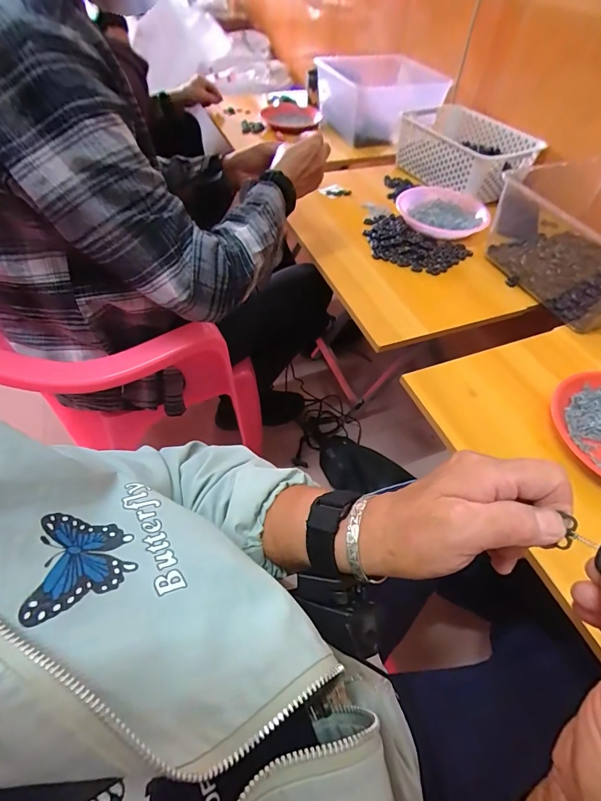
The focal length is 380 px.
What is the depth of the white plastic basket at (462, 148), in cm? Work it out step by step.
Edges: (402, 115), (531, 164)
Real size: about 33.8 cm
Size in pixels = sqrt((531 - 402)^2 + (164 - 115)^2) = 138 px
Distance from the camera = focal length * real size / size in pixels = 380 * 33.8 / 138 = 93.1 cm
